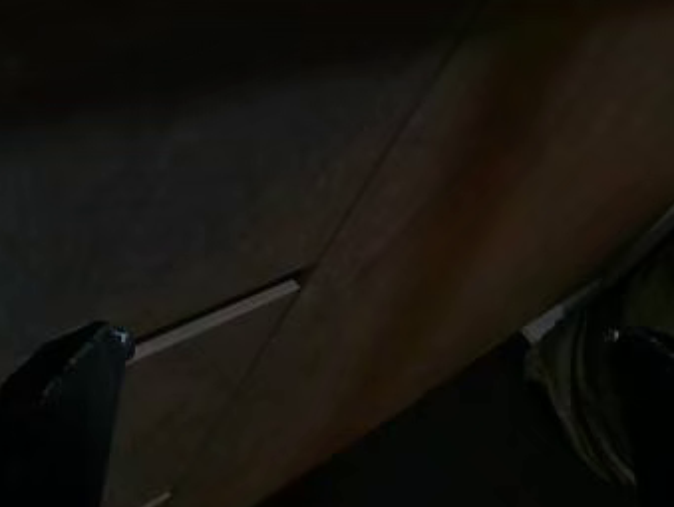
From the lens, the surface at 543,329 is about 1272 mm away.
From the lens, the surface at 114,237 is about 249 mm away.
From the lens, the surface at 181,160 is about 241 mm away.
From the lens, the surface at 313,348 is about 499 mm away.
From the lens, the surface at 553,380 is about 1181 mm away.
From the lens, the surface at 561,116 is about 476 mm away.
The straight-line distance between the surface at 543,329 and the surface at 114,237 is 1101 mm.
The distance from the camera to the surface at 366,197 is 365 mm.
